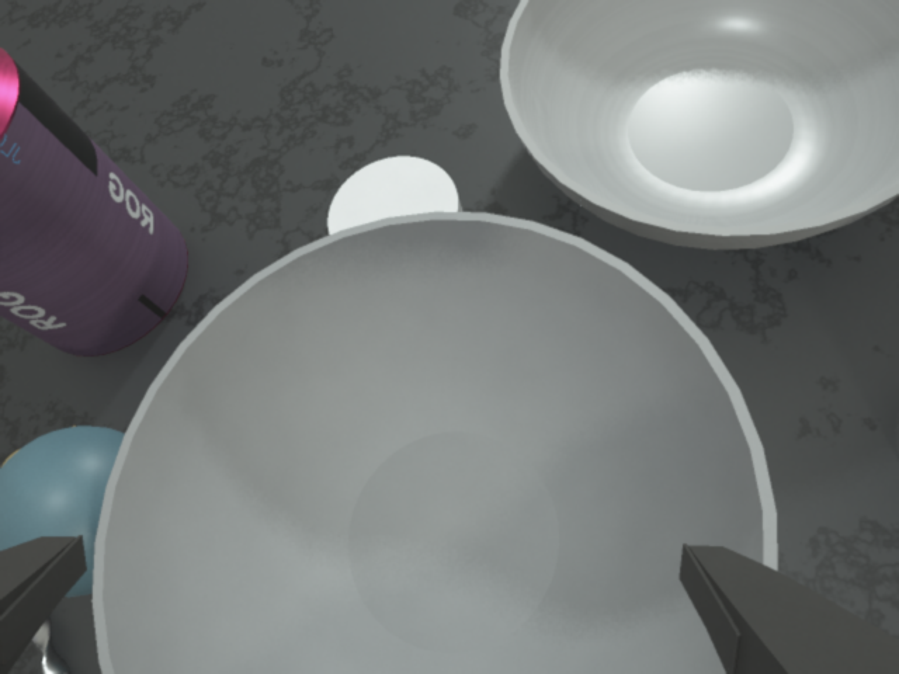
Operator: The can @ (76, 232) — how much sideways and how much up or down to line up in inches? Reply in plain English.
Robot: Shift it 4.7 in to the left and 1.5 in up.
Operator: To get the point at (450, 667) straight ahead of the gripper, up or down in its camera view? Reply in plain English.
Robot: Shift down.
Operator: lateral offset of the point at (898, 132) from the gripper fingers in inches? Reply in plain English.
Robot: Around 6.8 in to the right.
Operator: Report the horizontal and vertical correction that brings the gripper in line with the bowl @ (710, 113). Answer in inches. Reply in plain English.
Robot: Move the gripper 4.7 in to the right and 3.2 in up.
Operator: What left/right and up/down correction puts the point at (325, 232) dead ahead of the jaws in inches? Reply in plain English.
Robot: Move 1.7 in to the left and 1.2 in up.
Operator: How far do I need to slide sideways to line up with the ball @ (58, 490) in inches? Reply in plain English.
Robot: 4.3 in to the left, roughly.
